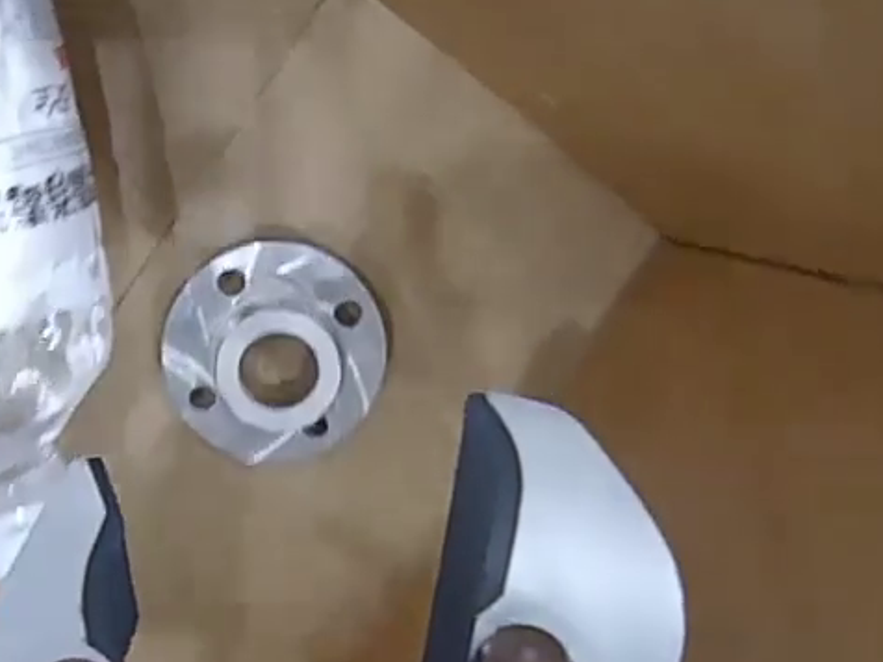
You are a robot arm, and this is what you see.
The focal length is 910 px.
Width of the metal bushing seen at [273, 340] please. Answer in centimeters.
5.9
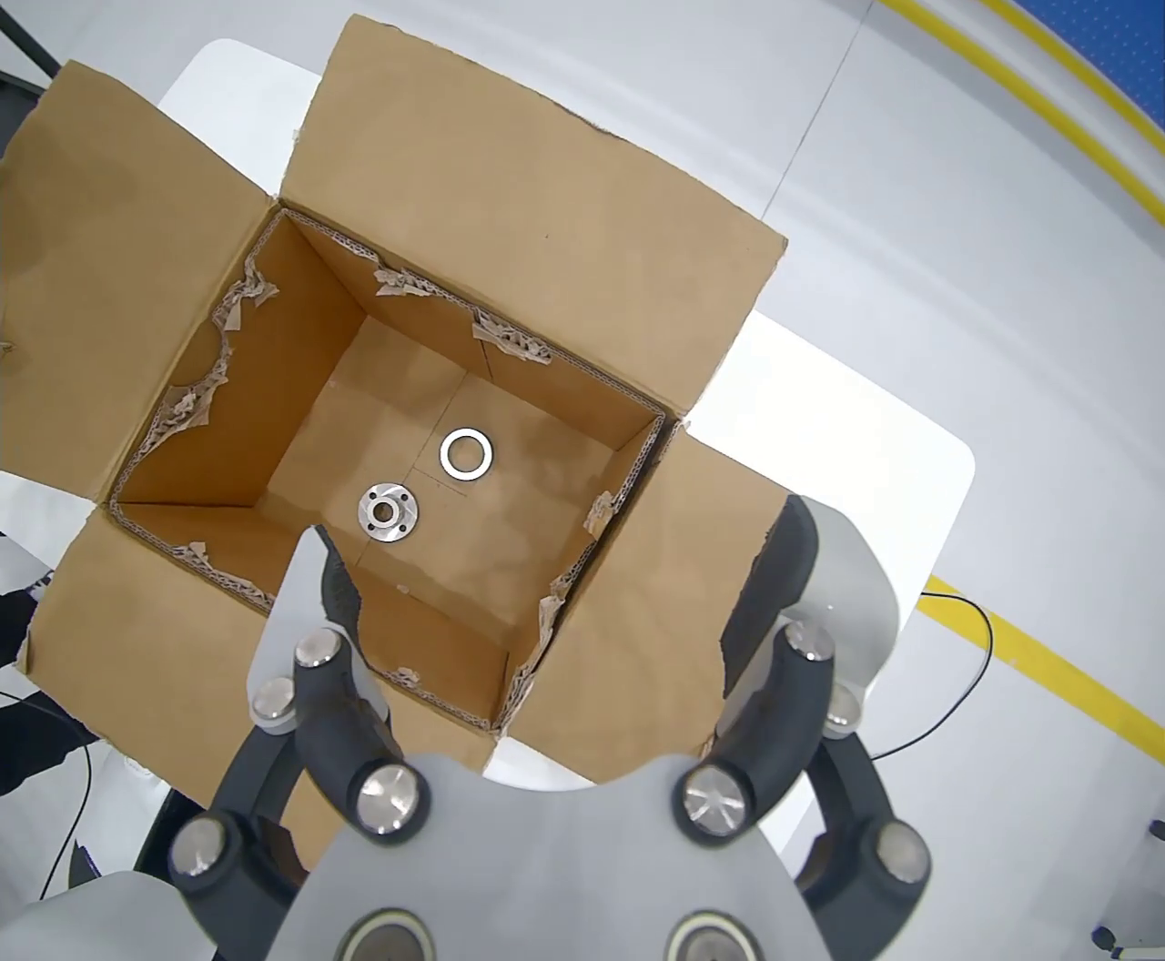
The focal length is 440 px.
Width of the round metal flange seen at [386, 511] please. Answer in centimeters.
5.8
